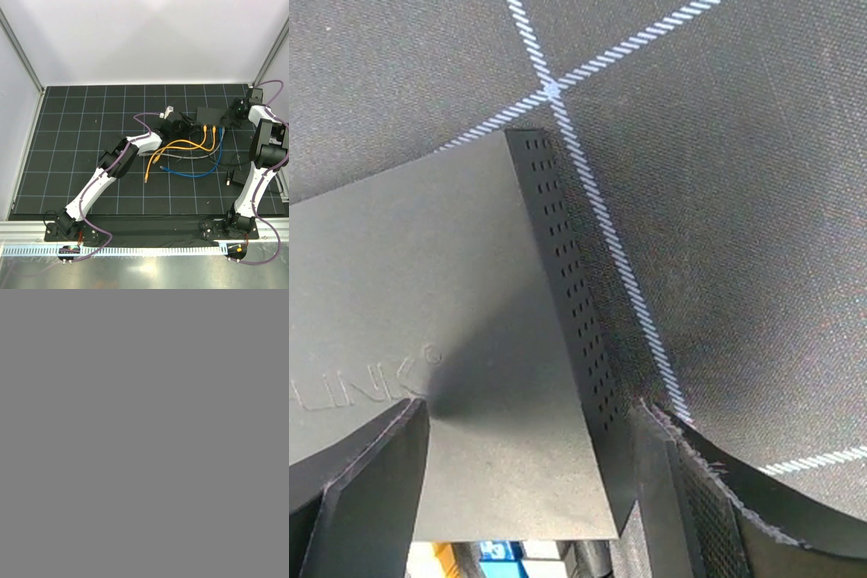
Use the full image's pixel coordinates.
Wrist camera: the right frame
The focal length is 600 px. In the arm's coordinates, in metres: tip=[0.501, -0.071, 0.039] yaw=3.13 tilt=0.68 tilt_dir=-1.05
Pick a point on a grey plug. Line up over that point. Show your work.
Grey plug: at (551, 576)
Where the gripper would land: (527, 413)
Offset right in the image ≈ 0.004 m
Offset up in the image ≈ -0.055 m
Image right, in the arm's axes = (cos(yaw), sin(yaw)) = (cos(3.13), sin(3.13)) = (-1.000, 0.012)
Image up, in the arm's axes = (-sin(yaw), cos(yaw)) = (-0.012, -1.000)
Move = offset right × image right + offset up × image up = 0.004 × (-1.000, 0.012) + (-0.055) × (-0.012, -1.000) = (-0.003, 0.055) m
New position = tip + move = (0.501, -0.071) + (-0.003, 0.055) = (0.498, -0.016) m
Length of the move = √((-0.003)² + 0.055²) = 0.055 m
Lined up before moving (within 0.02 m)? 0.055 ≥ 0.02, so no
